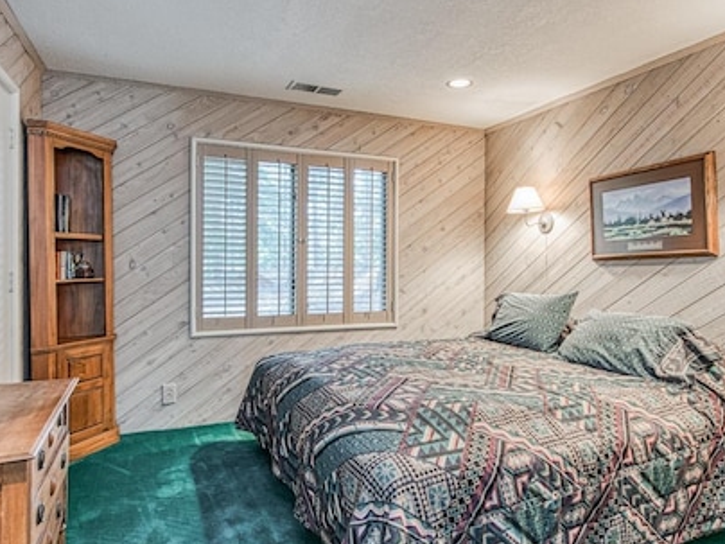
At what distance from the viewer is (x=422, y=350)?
323cm

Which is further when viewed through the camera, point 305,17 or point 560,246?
point 560,246

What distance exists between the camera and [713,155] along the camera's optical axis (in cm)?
291

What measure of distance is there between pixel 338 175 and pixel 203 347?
5.86 ft

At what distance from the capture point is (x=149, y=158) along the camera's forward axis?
12.4 feet

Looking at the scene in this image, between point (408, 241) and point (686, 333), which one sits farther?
point (408, 241)

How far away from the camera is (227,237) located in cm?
401

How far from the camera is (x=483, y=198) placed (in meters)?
4.94

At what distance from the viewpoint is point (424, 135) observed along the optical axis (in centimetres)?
470

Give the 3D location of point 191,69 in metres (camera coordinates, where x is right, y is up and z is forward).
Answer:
(-1.17, 1.39, 3.48)

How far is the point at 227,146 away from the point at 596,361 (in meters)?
3.01

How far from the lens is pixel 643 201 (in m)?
3.29

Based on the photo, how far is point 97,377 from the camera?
11.4 ft

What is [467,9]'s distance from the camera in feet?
8.59

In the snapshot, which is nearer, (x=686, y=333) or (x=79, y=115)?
(x=686, y=333)

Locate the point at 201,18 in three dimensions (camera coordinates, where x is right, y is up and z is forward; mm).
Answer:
(-867, 1369, 2748)

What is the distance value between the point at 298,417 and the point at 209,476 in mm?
1044

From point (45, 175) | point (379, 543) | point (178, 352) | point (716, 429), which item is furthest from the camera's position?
point (178, 352)

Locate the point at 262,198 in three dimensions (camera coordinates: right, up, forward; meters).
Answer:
(-0.80, 0.59, 4.11)

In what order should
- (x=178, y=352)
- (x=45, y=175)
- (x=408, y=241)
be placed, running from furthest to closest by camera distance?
(x=408, y=241), (x=178, y=352), (x=45, y=175)

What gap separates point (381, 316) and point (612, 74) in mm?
2597

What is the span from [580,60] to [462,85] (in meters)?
0.83

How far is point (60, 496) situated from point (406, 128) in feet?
12.5
